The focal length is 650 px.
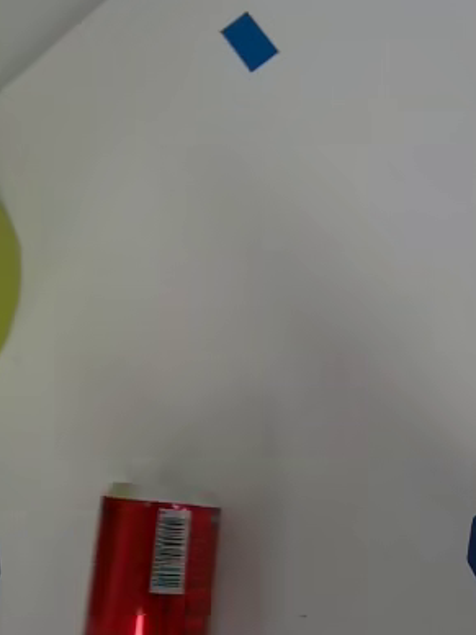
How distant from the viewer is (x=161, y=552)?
24.6 centimetres

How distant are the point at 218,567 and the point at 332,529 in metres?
0.06

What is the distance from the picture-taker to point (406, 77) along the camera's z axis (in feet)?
1.07

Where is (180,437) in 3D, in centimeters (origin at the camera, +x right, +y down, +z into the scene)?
(-2.8, 5.9, 31.0)

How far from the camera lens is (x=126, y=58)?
0.40 meters

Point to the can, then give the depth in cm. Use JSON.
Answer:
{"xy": [148, 625], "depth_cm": 23.9}

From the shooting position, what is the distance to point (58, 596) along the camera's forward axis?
0.31 meters

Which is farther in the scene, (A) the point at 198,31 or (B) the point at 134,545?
(A) the point at 198,31

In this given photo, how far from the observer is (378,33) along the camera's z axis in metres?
0.34

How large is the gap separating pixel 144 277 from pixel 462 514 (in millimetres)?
194

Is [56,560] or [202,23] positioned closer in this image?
[56,560]

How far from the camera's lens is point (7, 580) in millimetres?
320

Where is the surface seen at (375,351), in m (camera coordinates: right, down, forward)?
(0.062, 0.015, 0.290)

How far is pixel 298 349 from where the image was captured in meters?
0.30

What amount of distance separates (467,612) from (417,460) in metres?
0.06

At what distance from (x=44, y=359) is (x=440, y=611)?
0.23 meters

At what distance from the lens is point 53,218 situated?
380 millimetres

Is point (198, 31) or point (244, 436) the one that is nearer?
point (244, 436)
